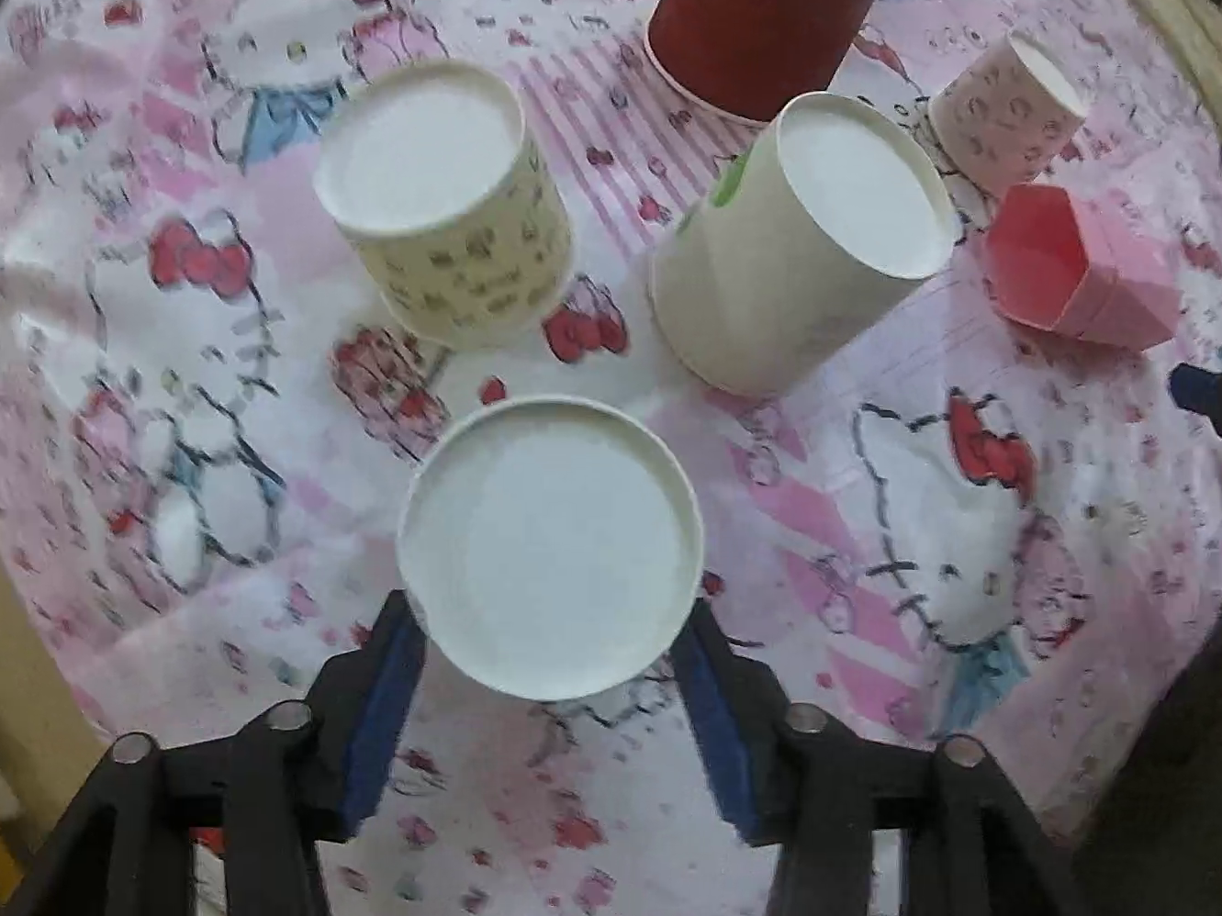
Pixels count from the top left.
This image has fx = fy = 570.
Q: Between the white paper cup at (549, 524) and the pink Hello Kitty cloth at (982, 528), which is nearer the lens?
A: white paper cup
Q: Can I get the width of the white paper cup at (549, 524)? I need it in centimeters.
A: 5.0
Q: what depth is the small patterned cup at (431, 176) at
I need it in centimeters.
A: 10.9
